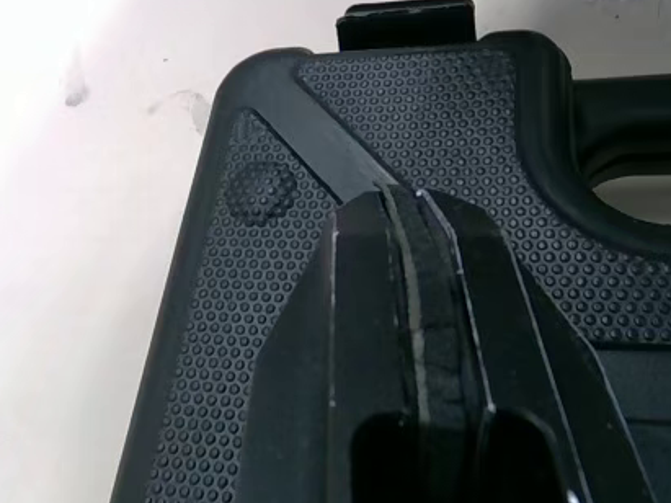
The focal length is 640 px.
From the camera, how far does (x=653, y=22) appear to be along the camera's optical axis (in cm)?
18.8

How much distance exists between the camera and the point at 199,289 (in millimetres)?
109

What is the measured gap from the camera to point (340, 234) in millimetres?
75

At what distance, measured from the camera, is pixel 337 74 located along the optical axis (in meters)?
0.124

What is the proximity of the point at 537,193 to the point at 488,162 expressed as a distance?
0.010 meters

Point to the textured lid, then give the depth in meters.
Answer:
[342,160], 0.113 meters

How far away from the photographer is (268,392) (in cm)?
6.0

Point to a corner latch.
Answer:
(405, 20)

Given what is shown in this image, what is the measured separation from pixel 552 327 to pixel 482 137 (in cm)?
5.5

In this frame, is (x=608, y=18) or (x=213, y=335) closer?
(x=213, y=335)

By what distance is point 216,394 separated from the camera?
0.334 ft

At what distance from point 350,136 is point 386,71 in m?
0.017

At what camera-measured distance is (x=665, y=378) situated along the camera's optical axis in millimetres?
88

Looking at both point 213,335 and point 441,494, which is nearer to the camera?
point 441,494

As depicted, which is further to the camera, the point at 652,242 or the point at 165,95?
the point at 165,95

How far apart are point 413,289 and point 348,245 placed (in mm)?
11

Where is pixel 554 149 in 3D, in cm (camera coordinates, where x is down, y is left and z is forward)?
(-1.8, -3.7, 10.7)

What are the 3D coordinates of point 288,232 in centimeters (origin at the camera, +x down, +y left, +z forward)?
(-0.3, 0.8, 10.8)

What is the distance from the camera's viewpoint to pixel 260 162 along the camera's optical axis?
0.386ft
